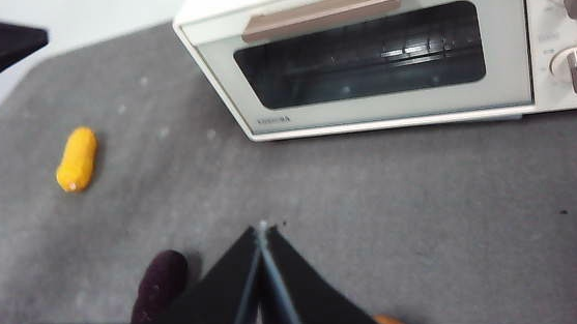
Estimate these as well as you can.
Q: Need the left-right offset of the handle @ (x=377, y=0) wrt the fingertips. Use cm.
A: Right 8.4 cm.
Q: How far should I advance the hand so its fingertips are level with the handle @ (x=377, y=0)? Use cm.
A: 25.0 cm.
